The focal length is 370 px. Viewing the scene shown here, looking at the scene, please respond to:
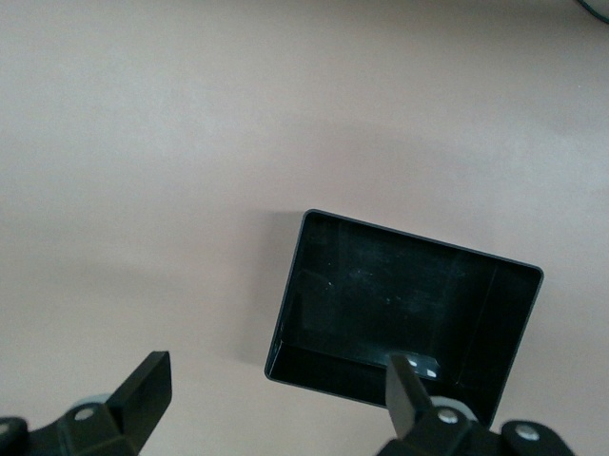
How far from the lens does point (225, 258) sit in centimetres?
58.5

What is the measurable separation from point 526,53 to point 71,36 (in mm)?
677

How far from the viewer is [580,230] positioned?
56.3 cm

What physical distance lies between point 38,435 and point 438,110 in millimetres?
570

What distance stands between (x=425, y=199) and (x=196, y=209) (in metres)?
0.36

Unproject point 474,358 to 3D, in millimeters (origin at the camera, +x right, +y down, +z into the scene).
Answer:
(264, 204, 576)

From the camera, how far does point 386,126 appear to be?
55.2cm

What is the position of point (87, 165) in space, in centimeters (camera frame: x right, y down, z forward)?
(-34.4, -10.0, 57.2)

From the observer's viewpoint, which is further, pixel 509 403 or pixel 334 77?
pixel 509 403

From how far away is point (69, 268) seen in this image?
1.948ft

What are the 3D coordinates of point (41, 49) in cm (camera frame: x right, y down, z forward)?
(-40.3, -27.3, 55.4)

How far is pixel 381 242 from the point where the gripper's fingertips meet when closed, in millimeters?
430

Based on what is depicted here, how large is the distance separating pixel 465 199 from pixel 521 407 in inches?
14.18

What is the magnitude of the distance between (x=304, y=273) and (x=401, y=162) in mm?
226

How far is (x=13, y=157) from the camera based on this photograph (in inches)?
22.58

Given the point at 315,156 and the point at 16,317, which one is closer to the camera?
the point at 315,156

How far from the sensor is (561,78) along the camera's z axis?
0.54m

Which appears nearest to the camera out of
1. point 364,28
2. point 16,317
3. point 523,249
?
point 364,28

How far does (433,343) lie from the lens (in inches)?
23.38

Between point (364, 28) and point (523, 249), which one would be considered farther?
point (523, 249)

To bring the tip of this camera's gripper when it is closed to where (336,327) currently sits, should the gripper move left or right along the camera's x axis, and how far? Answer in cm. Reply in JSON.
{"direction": "right", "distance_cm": 5.8}

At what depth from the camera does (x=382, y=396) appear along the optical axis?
1.726ft

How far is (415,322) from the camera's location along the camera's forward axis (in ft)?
1.94

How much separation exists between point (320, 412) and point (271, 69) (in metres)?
0.56

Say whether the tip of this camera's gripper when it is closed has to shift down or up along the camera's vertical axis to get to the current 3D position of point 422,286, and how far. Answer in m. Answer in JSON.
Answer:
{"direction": "down", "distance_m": 0.031}

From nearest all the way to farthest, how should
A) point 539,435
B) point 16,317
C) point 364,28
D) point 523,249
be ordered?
point 539,435 < point 364,28 < point 523,249 < point 16,317

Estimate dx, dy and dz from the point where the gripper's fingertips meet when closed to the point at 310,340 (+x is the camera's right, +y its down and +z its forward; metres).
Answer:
(0.017, 0.121, 0.435)
